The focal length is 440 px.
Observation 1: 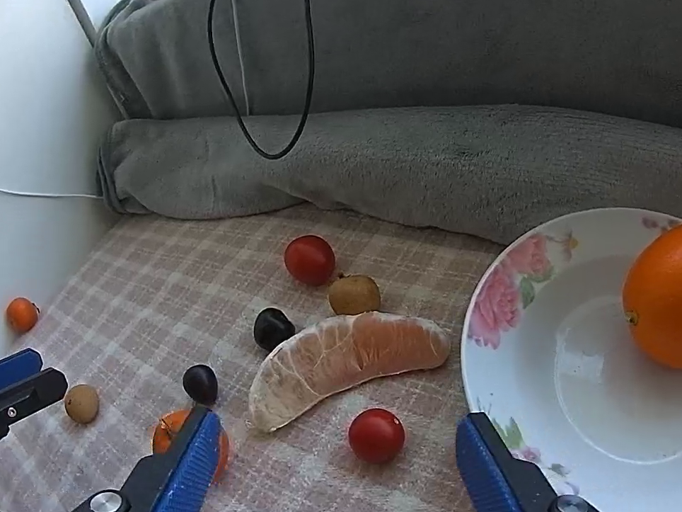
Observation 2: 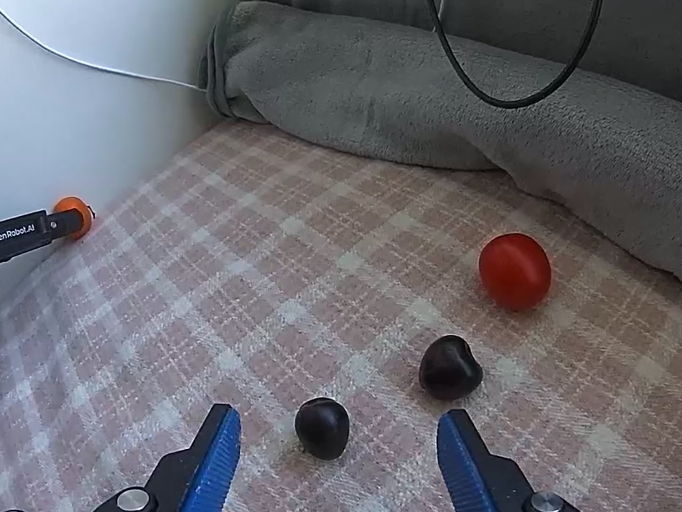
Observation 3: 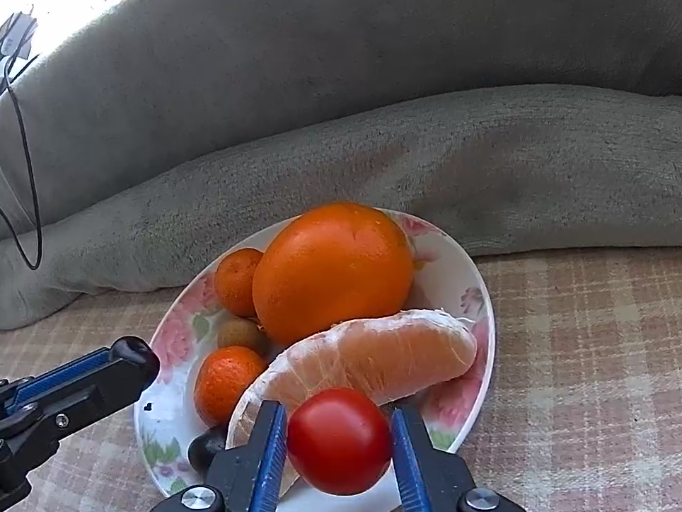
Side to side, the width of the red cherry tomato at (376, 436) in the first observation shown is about 26 millimeters.
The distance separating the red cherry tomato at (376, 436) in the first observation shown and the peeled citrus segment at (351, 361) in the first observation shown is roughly 48 millimeters.
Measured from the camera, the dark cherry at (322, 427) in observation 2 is 151 millimeters away.
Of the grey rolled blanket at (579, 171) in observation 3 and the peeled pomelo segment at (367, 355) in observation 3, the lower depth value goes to the peeled pomelo segment.
